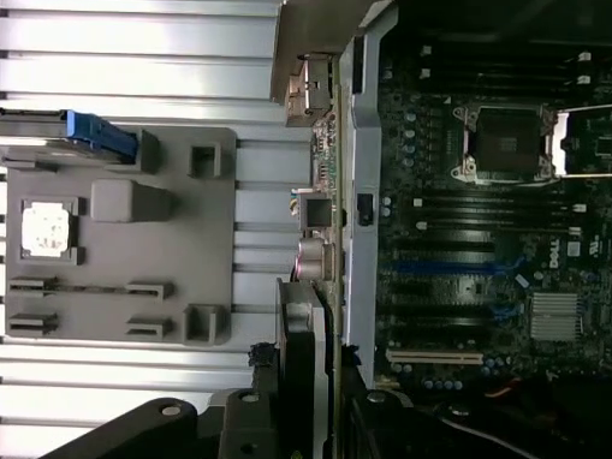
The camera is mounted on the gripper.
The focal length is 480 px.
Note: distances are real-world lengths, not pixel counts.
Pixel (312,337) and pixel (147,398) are 39cm apart.
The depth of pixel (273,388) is 12cm.
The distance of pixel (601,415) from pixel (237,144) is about 38cm.
